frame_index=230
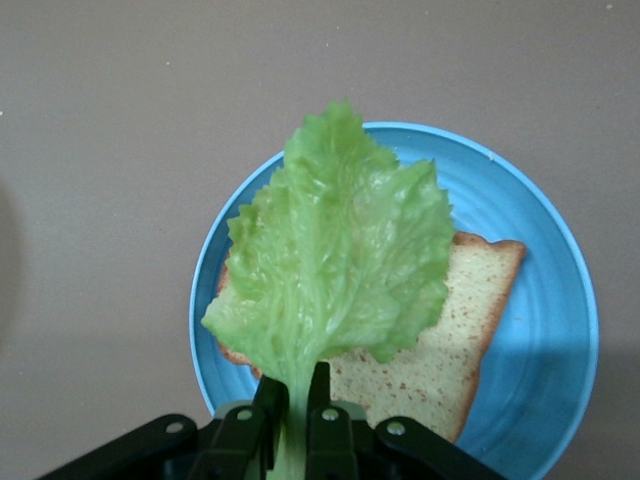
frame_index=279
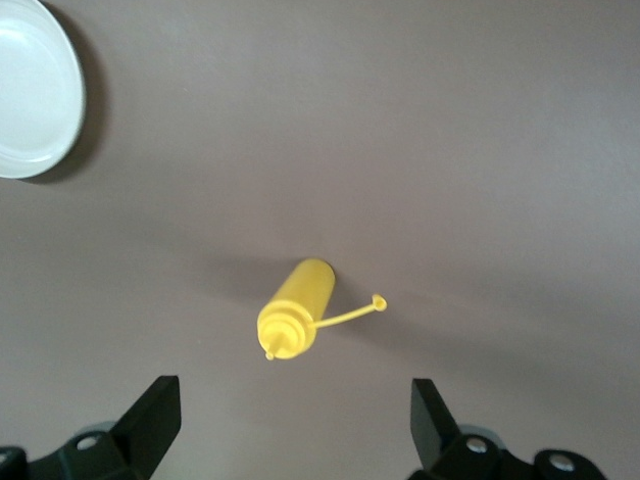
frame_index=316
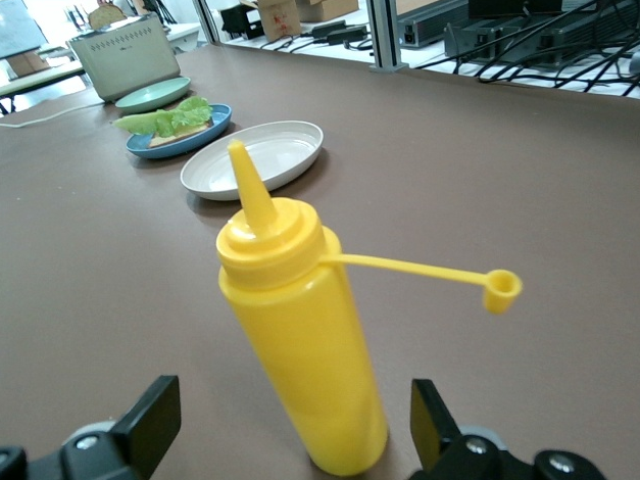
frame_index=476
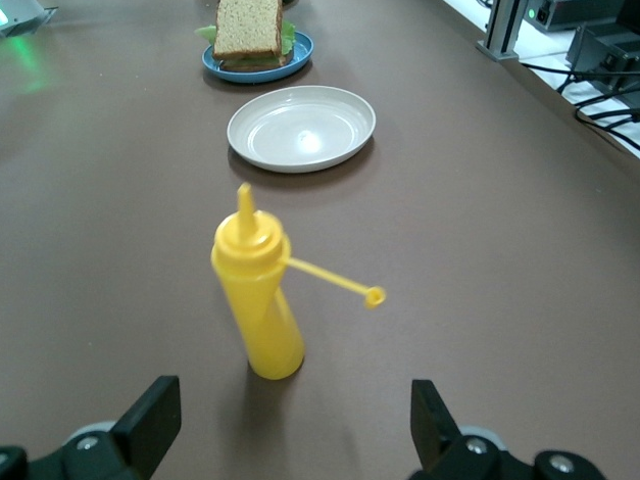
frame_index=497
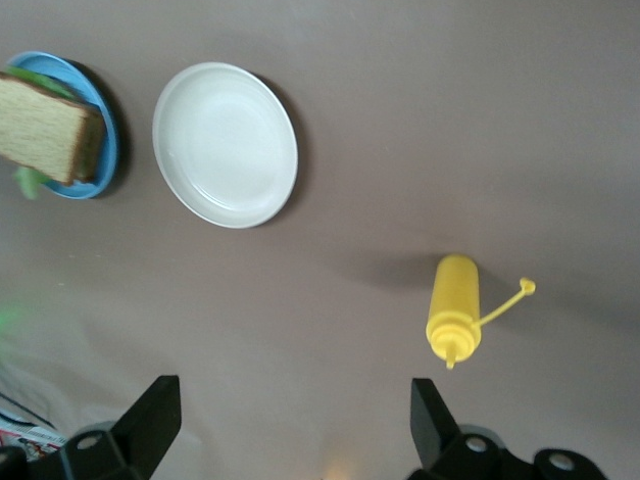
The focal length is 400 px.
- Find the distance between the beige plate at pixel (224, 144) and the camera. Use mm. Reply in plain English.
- The depth is 506 mm.
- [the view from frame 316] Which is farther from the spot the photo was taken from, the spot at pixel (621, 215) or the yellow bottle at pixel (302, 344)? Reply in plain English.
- The spot at pixel (621, 215).
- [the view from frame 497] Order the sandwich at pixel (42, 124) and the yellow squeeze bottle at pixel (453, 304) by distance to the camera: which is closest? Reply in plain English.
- Going with the yellow squeeze bottle.
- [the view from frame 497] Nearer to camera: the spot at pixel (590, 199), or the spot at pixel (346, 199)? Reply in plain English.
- The closer one is the spot at pixel (590, 199).
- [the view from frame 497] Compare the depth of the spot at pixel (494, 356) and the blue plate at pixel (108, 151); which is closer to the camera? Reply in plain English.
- The spot at pixel (494, 356) is closest.
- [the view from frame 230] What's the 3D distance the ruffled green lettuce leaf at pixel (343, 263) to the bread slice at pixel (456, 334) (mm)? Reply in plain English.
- approx 81 mm
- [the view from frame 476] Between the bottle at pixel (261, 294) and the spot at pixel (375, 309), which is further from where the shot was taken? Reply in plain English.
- The spot at pixel (375, 309), it's more distant.
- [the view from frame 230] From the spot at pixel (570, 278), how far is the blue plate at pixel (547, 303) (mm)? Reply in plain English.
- About 16 mm.
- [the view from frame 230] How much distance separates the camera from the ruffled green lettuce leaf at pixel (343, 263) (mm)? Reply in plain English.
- About 134 mm from the camera.
